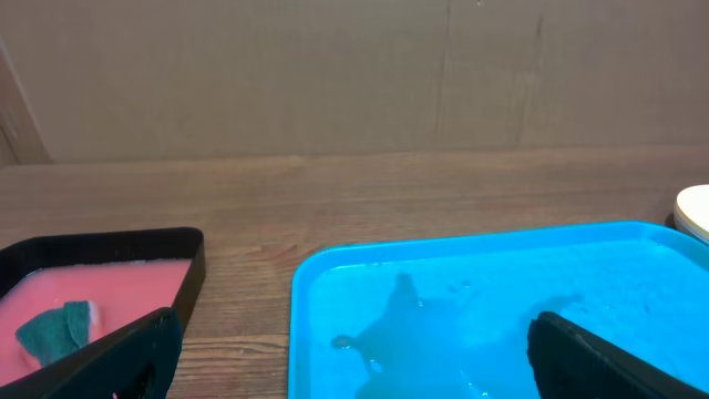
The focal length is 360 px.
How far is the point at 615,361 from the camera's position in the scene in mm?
67

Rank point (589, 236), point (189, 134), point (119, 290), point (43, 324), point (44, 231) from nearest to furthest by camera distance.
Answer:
point (43, 324), point (119, 290), point (589, 236), point (44, 231), point (189, 134)

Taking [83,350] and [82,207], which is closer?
[83,350]

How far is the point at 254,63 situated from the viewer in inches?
21.58

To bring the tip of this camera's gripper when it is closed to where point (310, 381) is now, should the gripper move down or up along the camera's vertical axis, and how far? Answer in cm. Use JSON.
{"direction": "down", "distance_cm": 9.6}

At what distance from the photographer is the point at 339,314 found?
0.311m

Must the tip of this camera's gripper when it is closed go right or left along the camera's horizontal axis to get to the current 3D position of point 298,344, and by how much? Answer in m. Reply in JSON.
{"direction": "left", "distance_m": 0.043}

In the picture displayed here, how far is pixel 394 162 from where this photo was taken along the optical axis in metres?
0.583

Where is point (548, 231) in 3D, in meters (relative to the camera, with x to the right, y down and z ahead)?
(0.210, 0.033, 0.390)

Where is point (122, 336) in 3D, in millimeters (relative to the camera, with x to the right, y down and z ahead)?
(-48, 28, 74)

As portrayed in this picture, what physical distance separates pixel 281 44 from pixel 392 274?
386 millimetres

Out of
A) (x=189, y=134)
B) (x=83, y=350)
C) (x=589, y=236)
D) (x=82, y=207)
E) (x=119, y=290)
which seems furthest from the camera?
(x=189, y=134)

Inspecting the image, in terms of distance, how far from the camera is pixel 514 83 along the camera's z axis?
1.895 feet

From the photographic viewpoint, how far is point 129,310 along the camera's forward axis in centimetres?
31.3

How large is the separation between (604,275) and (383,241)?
21.9 cm

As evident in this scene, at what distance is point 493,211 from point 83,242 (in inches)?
17.89

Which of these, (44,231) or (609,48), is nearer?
(44,231)

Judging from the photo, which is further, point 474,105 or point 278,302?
point 474,105

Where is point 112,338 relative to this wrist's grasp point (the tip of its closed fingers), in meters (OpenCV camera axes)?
(-0.049, -0.006, -0.023)

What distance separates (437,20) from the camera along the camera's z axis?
1.731ft

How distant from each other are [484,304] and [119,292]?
33.5cm

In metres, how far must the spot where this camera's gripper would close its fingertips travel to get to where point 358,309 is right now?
0.228

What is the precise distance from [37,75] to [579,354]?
746mm

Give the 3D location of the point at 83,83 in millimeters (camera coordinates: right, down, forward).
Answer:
(-423, -182, 553)

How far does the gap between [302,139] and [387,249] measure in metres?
0.311

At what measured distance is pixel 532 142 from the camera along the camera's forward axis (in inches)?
24.74

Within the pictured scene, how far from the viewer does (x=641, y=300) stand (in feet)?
1.041
